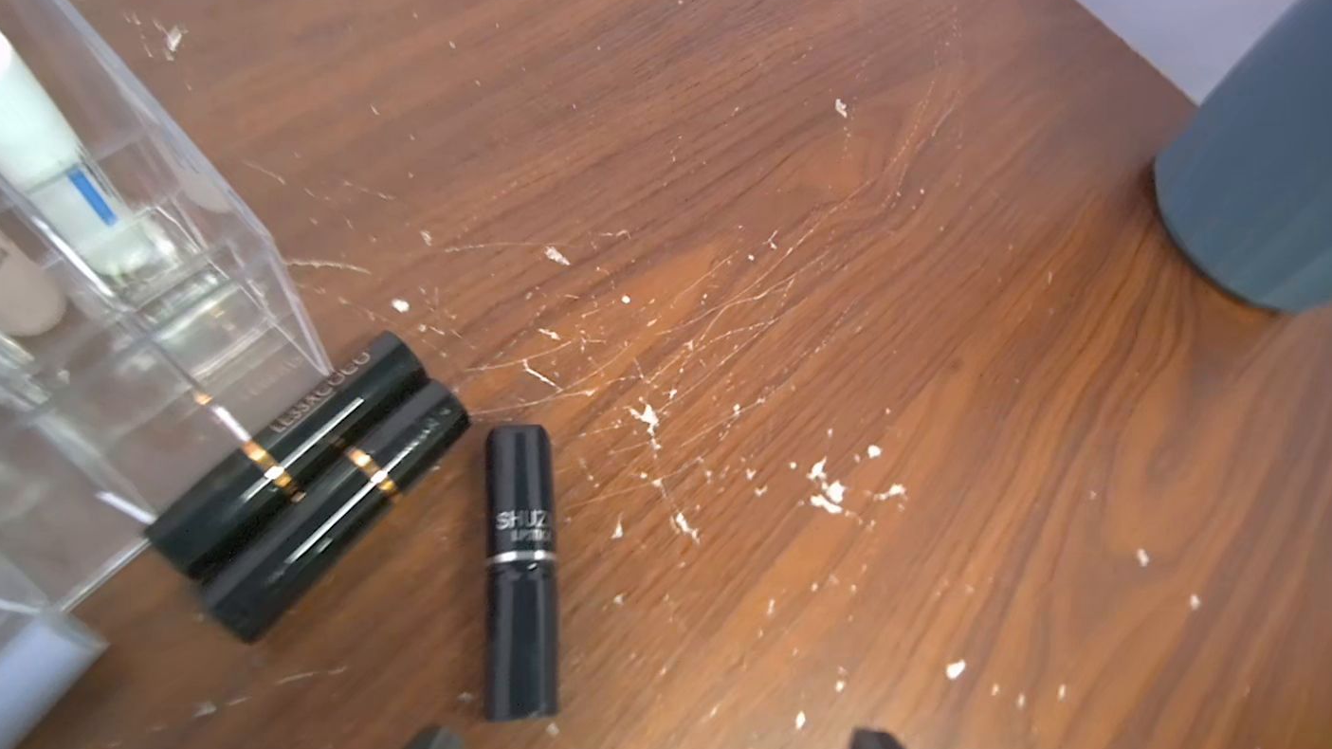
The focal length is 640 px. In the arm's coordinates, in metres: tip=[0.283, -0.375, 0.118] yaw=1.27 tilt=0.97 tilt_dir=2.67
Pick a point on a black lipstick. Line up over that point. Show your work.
Black lipstick: at (403, 447)
Spot straight below the gripper: (563, 742)
Error right in the picture ≈ -0.053 m
Error up in the picture ≈ 0.070 m
Picture right, in the arm's axes = (cos(yaw), sin(yaw)) = (cos(1.27), sin(1.27)) = (0.296, 0.955)
Picture up, in the arm's axes = (-sin(yaw), cos(yaw)) = (-0.955, 0.296)
Move = error right × picture right + error up × picture up = -0.053 × (0.296, 0.955) + 0.070 × (-0.955, 0.296) = (-0.083, -0.030) m
New position = tip + move = (0.283, -0.375) + (-0.083, -0.030) = (0.200, -0.405) m
Length of the move = √((-0.083)² + (-0.030)²) = 0.088 m
Lined up already (within 0.02 m)? 0.088 ≥ 0.02, so no
